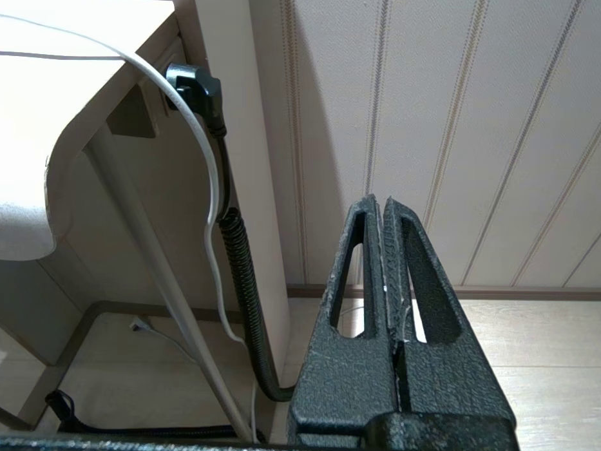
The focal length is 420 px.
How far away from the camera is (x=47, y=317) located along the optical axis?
927 millimetres

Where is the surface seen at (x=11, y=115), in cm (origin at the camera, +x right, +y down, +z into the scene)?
(-14.8, -5.7, 23.0)

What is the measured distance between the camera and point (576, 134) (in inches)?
24.82

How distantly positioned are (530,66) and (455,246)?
0.414 meters

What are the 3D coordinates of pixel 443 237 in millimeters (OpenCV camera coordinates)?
(303, 25, 850)

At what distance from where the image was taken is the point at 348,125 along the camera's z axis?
66.2cm

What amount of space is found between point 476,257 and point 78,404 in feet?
2.943

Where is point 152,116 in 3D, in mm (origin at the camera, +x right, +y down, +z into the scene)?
(-105, -79, 314)

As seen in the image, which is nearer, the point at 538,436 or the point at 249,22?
the point at 249,22

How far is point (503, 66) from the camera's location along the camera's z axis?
56.0cm

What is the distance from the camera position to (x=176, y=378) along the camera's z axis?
3.013 feet

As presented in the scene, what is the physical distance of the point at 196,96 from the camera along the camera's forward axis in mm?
318

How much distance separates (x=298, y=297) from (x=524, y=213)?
1.773ft

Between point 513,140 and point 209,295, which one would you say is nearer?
point 513,140

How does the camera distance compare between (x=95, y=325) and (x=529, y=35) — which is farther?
(x=95, y=325)

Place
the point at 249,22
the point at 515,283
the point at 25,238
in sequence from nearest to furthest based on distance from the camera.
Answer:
the point at 25,238, the point at 249,22, the point at 515,283

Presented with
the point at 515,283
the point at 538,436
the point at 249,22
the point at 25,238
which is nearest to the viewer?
the point at 25,238

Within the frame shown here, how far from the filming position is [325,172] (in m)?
0.734

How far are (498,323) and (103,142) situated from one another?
975mm

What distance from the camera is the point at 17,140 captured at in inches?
8.72

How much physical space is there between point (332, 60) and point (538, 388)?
80.9cm

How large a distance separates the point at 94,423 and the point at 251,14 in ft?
2.700

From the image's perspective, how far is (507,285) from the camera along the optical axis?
955 millimetres
